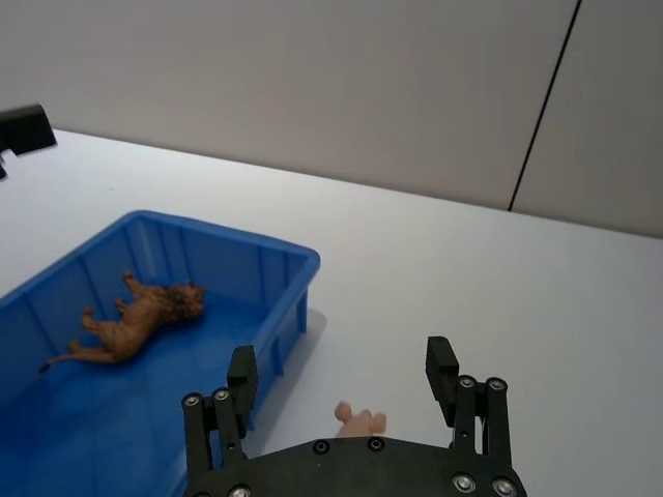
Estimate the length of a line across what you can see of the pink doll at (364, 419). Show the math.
Actual size ≈ 2.9 cm
Opposite edges: (337, 419), (386, 419)
Apparent size = 386 - 337 = 49 px
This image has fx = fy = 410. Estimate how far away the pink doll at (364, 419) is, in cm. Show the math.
Distance = focal length * actual size / apparent size = 410 * 2.9 / 49 = 24.3 cm
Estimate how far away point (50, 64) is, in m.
0.62
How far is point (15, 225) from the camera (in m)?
0.46
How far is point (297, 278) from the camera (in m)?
0.29
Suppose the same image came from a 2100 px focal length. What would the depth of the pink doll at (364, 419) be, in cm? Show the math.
Distance = focal length * actual size / apparent size = 2100 * 2.9 / 49 = 124.3 cm
